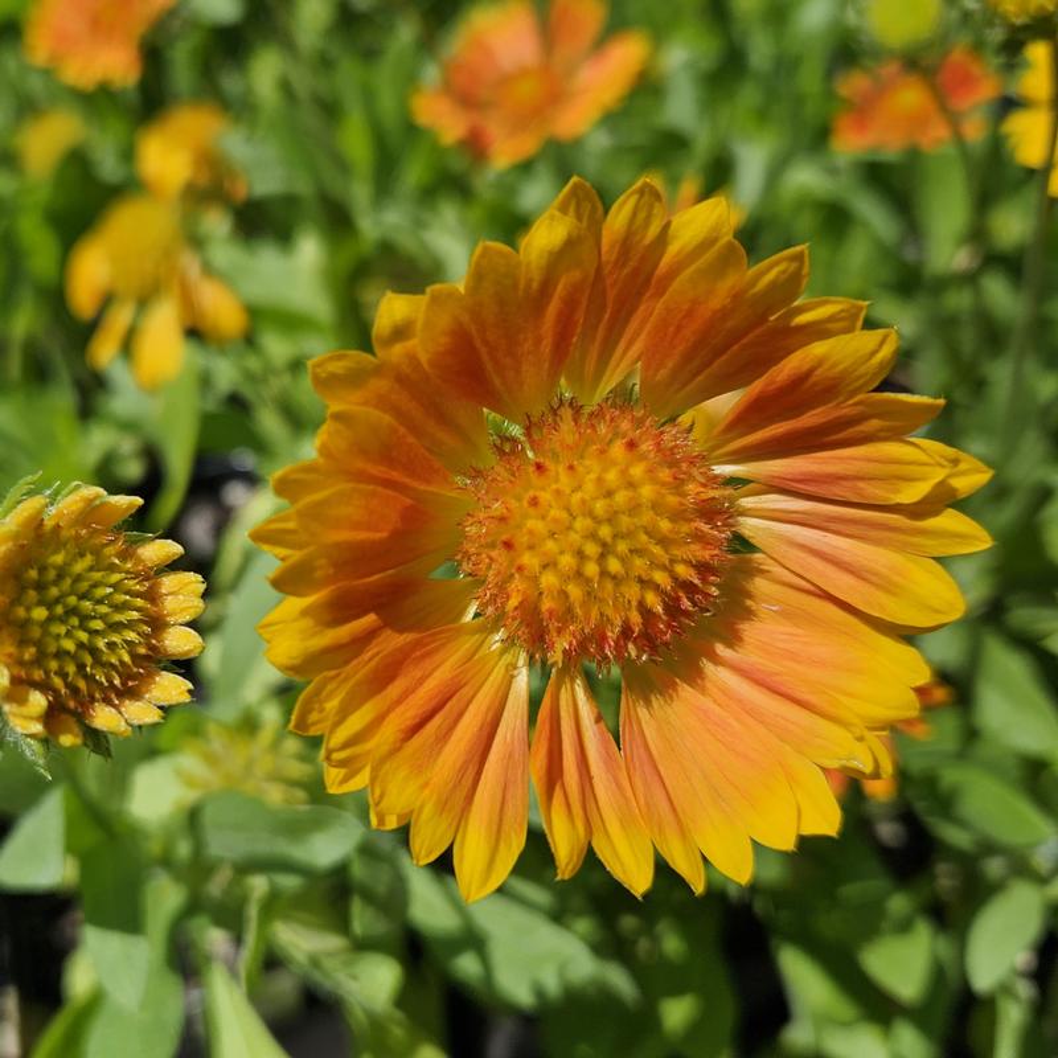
- d(the flower center disc at (595, 536), the flower petal at (587, 787)): 2.8 cm
- the flower petal at (587, 787) estimated length: 2.6 cm
- the flower center disc at (595, 536) width across: 3.0 cm
- the blurred background flower at (147, 290) camera depth: 28.8 cm
- the flower center disc at (595, 536) depth: 18.3 cm
- the flower petal at (587, 787) width (real): 1.0 cm
- viewer distance to the flower petal at (587, 787): 17.9 cm
